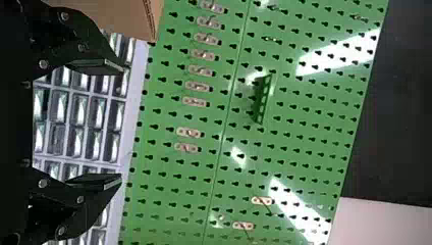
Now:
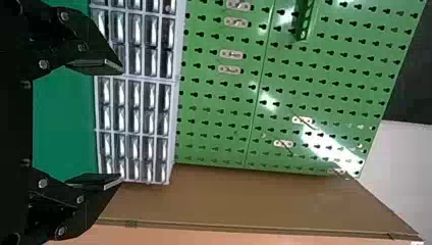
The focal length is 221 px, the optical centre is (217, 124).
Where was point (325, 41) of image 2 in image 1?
[281, 123]
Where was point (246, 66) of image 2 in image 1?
[203, 145]
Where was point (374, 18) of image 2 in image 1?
[324, 106]
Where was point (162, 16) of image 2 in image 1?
[111, 98]
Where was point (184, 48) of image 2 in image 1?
[139, 124]
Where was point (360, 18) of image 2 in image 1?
[311, 105]
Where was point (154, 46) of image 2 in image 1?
[98, 128]
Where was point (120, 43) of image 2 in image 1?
[60, 123]
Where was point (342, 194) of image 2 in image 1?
out of view
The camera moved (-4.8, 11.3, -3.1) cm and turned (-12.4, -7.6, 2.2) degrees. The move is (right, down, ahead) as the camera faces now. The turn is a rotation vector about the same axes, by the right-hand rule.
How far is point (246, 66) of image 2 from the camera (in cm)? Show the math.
In image 1: (203, 145)
Lens distortion: small
With the camera's turn undone = (203, 145) rotated by (12.4, 7.6, -2.2) degrees = (232, 97)
Disparity in y = 97 - 66 = 31 px
Pixels from centre = 97 - 124 = -27 px
Depth = (focal length * move down - pixels from centre * move ahead) / disparity = (221 * 11.3 - (-27) * (-3.1)) / 31 = (2497.3 - 83.7) / 31 = 2413.6 / 31 = 77.9 cm
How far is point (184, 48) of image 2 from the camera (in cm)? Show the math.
In image 1: (139, 124)
Lens distortion: small
With the camera's turn undone = (139, 124) rotated by (12.4, 7.6, -2.2) degrees = (169, 79)
Disparity in y = 79 - 48 = 31 px
Pixels from centre = 79 - 124 = -45 px
Depth = (focal length * move down - pixels from centre * move ahead) / disparity = (221 * 11.3 - (-45) * (-3.1)) / 31 = (2497.3 - 139.5) / 31 = 2357.8 / 31 = 76.1 cm
